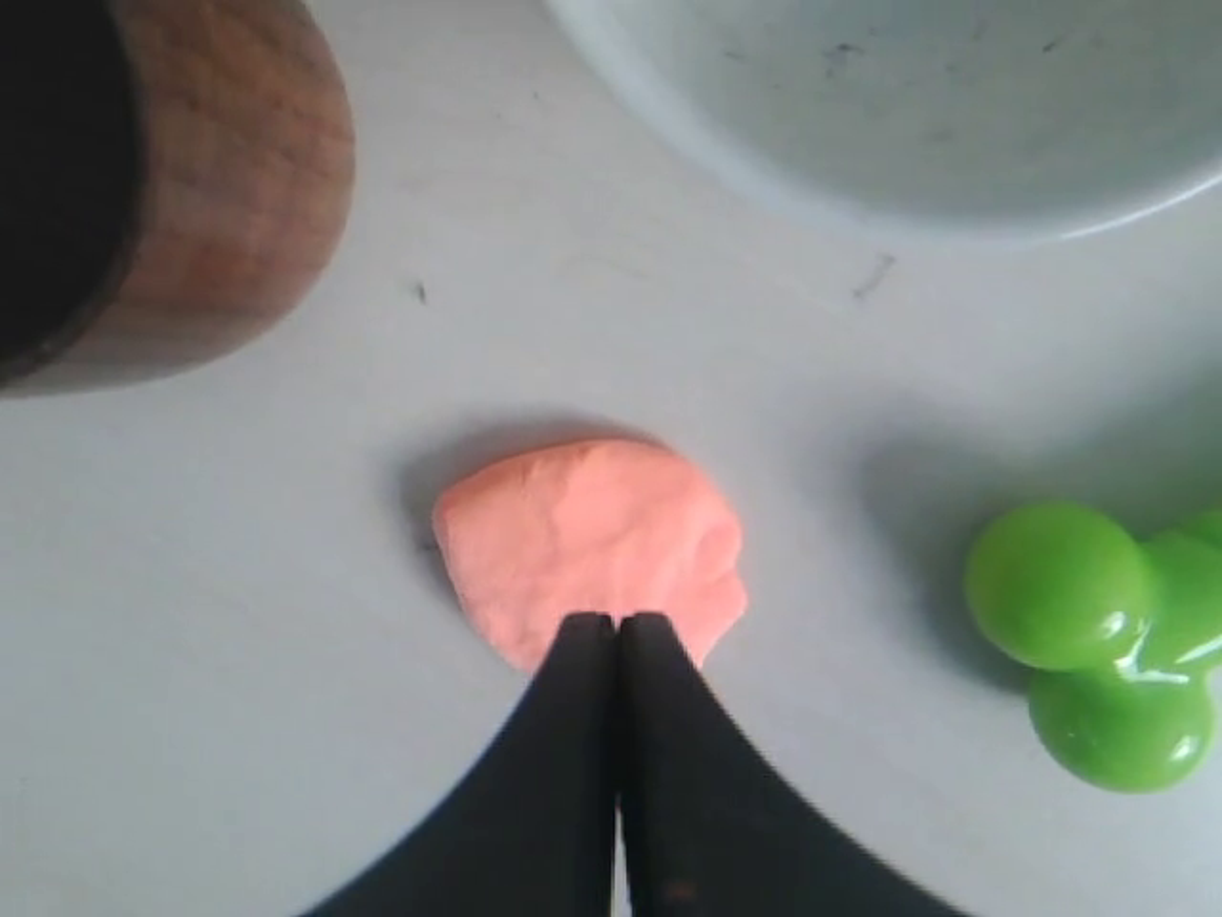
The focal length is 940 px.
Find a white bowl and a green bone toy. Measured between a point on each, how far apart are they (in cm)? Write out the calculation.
White bowl: pixel (999, 119), depth ~ 14.6 cm
Green bone toy: pixel (1114, 616), depth ~ 16.3 cm
Offset in the image plane ~ 8.4 cm
Depth offset = 16.3 - 14.6 = 1.7 cm
Distance = sqrt(offset in the image plane**2 + depth offset**2) = sqrt(8.4**2 + 1.7**2) = 8.6 cm
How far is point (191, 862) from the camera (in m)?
0.218
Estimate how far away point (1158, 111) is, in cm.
13.1
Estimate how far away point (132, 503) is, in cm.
19.8
